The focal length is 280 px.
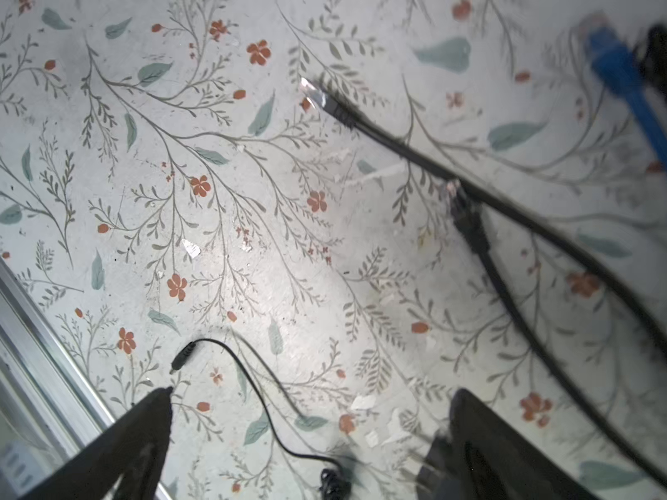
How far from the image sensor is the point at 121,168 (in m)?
0.20

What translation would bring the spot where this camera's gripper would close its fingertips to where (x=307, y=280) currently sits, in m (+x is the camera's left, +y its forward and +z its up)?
(0.010, 0.099, 0.029)

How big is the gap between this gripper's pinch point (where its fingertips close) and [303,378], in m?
0.11

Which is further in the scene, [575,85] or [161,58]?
[161,58]

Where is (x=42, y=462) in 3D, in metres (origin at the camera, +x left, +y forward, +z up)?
(0.256, 0.229, -0.175)

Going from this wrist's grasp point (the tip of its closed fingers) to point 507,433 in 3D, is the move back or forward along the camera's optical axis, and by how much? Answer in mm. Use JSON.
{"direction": "back", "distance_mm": 17}

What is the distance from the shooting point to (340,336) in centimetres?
19.4

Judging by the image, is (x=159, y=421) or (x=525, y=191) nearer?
(x=159, y=421)

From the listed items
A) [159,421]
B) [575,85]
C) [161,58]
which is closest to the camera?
[159,421]

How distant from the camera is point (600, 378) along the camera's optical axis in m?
0.18

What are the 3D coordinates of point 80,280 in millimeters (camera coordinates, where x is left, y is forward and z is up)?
(209, 215, -23)

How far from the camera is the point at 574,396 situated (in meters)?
0.18

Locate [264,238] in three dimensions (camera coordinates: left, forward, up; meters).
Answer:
(0.050, 0.195, 0.008)

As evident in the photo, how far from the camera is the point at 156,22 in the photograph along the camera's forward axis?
19.5 centimetres

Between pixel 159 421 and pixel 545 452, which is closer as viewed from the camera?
pixel 159 421

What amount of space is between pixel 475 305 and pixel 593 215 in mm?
80

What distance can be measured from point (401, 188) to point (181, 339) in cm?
19.1

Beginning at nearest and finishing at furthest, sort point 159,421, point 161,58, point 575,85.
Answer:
point 159,421, point 575,85, point 161,58

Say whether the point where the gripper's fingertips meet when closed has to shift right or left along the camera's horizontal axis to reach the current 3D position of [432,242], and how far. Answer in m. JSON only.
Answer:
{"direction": "right", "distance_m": 0.071}

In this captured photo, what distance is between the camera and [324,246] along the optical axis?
19.1 centimetres

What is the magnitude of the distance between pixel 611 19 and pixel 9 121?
43.2 cm

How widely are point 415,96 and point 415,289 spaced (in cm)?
11.4

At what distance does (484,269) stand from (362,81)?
13.4 cm

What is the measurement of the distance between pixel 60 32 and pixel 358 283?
0.30 metres

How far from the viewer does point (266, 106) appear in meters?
0.19

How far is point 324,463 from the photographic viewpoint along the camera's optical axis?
0.20 meters

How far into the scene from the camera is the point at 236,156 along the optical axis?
194mm
